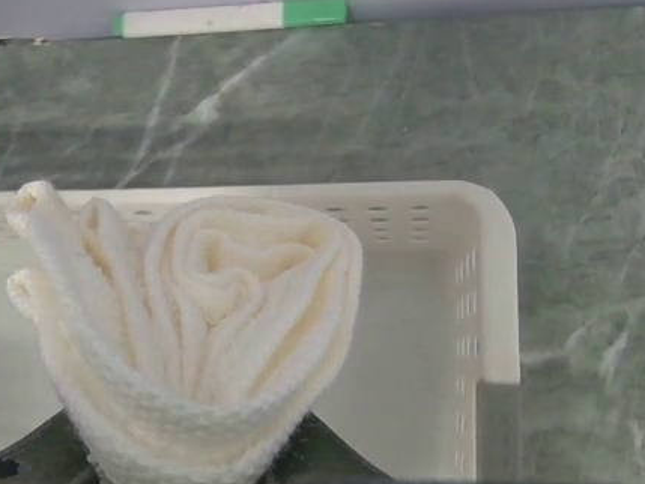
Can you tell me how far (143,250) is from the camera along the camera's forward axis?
0.093m

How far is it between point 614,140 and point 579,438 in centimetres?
12.8

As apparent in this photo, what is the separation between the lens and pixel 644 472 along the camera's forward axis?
0.274m

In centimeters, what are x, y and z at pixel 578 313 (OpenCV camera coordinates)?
(10.7, 3.1, 28.9)

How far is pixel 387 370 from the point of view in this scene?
11.56 inches

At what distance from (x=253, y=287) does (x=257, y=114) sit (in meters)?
0.246

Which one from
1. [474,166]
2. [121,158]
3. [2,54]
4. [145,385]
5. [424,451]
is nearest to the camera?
[145,385]

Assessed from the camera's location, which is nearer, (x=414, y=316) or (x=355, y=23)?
(x=414, y=316)

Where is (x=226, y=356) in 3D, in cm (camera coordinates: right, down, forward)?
(-1.3, 1.6, 8.7)

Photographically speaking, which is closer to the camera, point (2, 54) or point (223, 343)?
point (223, 343)

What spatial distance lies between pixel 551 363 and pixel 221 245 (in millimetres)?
225

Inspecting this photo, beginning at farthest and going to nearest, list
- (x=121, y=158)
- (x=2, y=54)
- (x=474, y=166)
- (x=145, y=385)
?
1. (x=2, y=54)
2. (x=121, y=158)
3. (x=474, y=166)
4. (x=145, y=385)

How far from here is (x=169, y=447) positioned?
0.078 m

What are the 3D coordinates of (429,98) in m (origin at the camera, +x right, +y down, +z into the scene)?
(0.048, -0.067, 0.316)

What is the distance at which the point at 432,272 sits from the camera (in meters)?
0.297

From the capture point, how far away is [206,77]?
1.102ft

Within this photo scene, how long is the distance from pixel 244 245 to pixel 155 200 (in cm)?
15.9

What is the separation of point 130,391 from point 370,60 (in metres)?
0.271

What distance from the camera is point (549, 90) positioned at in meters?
0.309

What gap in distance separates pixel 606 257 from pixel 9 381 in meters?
0.291

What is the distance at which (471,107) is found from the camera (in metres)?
0.312

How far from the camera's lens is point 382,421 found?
290 mm

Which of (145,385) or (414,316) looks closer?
(145,385)
